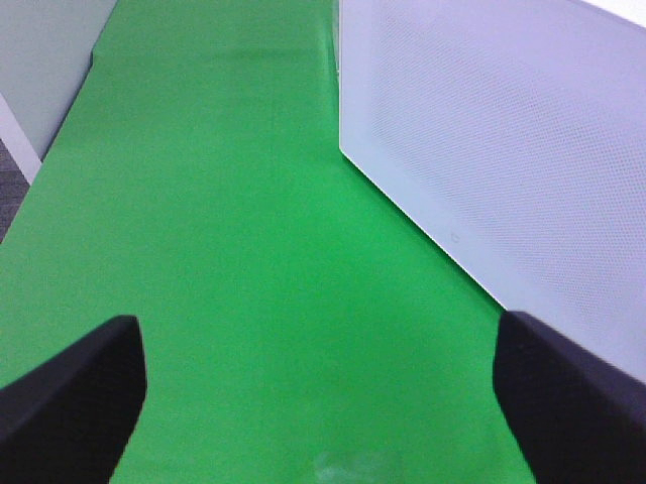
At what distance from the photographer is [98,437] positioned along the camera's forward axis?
0.098 meters

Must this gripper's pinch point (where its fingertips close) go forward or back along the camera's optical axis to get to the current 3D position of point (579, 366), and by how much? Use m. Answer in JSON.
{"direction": "back", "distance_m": 0.030}

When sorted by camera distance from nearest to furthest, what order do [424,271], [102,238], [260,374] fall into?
[260,374] → [424,271] → [102,238]

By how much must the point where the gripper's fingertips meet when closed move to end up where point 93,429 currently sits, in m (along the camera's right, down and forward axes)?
(-0.043, 0.008, -0.025)

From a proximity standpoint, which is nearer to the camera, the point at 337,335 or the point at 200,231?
the point at 337,335

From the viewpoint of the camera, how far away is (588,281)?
33.2 centimetres

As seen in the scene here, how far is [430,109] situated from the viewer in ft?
1.304

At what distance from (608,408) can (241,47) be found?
0.730m

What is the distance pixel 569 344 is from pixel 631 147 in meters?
0.213

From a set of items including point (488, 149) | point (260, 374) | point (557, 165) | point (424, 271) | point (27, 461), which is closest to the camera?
point (27, 461)

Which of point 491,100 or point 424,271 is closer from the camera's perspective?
point 491,100

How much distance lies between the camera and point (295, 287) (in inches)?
17.83

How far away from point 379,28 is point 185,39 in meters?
0.437

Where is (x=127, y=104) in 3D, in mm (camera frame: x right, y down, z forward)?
(-250, -150, 649)

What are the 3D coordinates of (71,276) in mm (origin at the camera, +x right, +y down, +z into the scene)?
(-233, 53, 469)

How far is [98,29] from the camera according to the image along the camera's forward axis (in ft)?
2.483

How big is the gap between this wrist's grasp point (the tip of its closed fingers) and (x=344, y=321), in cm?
31.3

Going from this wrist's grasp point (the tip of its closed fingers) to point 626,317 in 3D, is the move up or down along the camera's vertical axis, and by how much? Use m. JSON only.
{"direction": "down", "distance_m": 0.029}

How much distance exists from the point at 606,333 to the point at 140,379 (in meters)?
0.322

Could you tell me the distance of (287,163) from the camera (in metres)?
0.565

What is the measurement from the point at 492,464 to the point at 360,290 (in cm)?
16.7

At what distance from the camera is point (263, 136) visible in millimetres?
597

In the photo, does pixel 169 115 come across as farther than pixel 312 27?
No

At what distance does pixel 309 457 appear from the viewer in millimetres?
357

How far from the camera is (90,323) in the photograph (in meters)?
0.435

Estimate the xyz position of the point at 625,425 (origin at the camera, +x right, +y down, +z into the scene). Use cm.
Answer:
(4.5, 3.1, 7.5)

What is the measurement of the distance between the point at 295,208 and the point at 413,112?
0.164 meters
